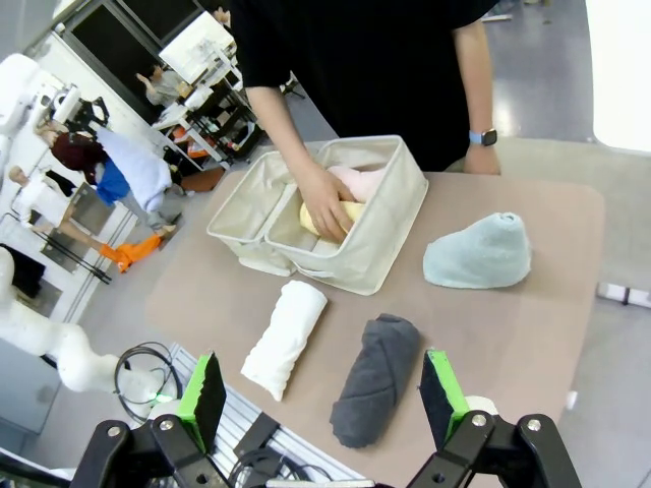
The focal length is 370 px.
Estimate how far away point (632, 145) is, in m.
0.528
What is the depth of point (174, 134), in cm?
341.1
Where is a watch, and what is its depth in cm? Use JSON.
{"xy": [486, 137], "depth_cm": 69.7}
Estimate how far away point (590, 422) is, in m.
0.957
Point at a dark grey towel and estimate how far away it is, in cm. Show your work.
Location: (378, 376)
Edge pixels: (350, 372), (402, 394)
Size in pixels = √((402 - 350)² + (394 - 372)²) = 56 px
True size ≈ 8.6 cm
Depth = focal length · true size / size in pixels = 370 · 8.6 / 56 = 56.8 cm
